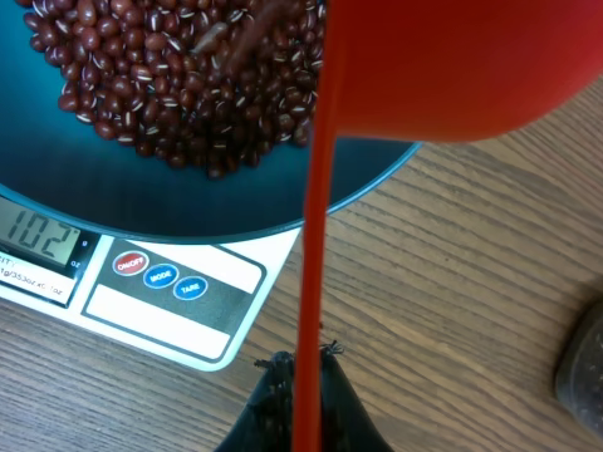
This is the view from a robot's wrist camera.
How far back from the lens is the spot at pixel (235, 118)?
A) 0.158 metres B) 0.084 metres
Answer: A
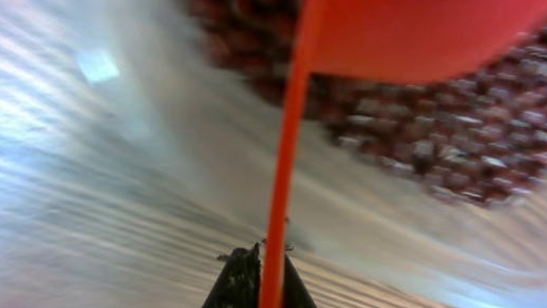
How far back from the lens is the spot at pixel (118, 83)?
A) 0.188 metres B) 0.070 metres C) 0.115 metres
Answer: C
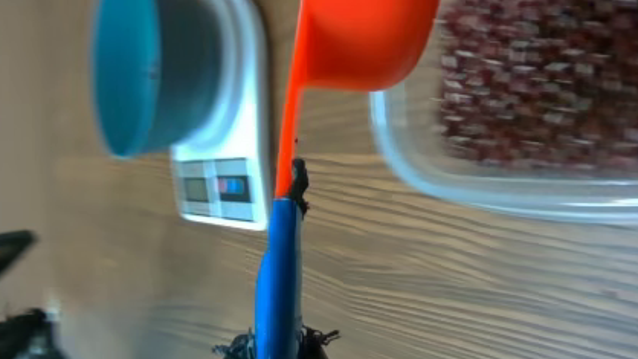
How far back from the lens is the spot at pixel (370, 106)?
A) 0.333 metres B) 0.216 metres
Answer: A
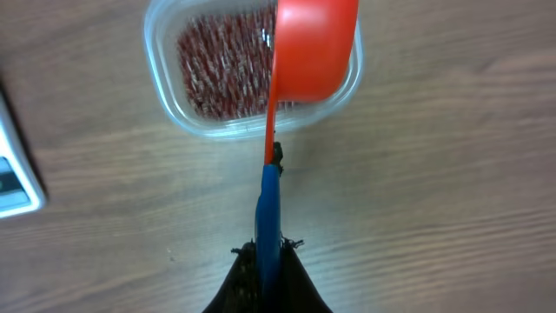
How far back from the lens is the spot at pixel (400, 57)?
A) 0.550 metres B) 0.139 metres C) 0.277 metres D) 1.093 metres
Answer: C
